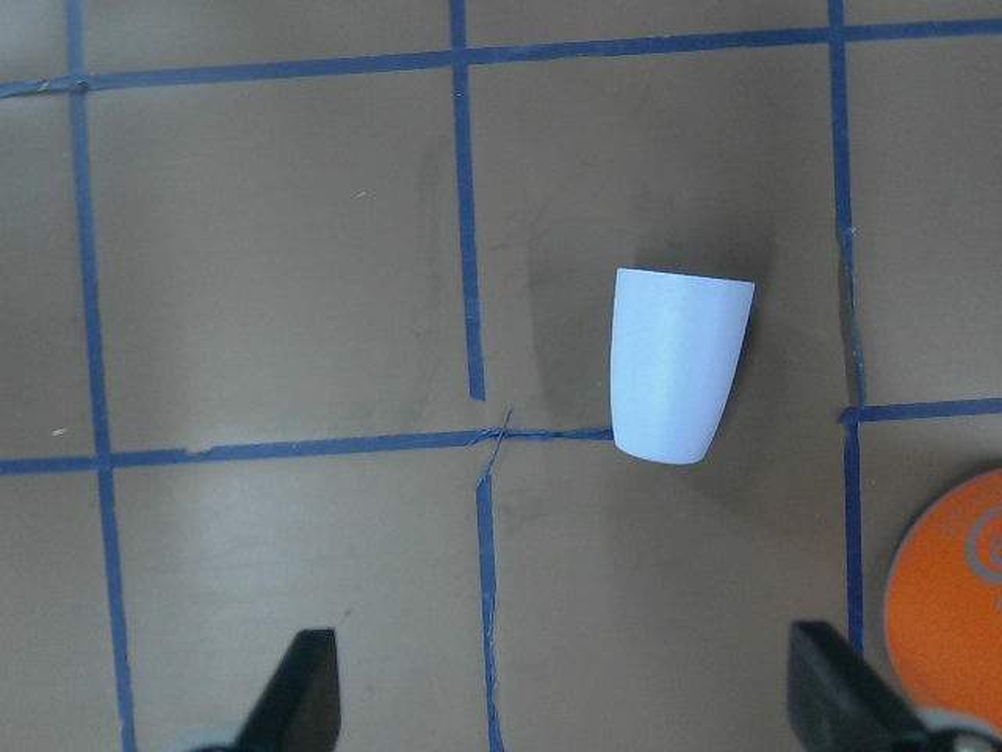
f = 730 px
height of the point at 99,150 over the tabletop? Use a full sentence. Measured up from the tabletop, the point at 99,150 is at 0.0 cm.
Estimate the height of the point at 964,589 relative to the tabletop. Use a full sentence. Relative to the tabletop, the height of the point at 964,589 is 7.8 cm.
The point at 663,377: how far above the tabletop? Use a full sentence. Measured up from the tabletop, the point at 663,377 is at 6.0 cm.
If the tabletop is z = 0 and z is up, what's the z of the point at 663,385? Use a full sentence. Measured up from the tabletop, the point at 663,385 is at 5.9 cm.
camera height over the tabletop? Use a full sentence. The lens's height over the tabletop is 46.5 cm.
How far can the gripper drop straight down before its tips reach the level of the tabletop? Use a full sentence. The fingertips are 30.9 cm off the tabletop.
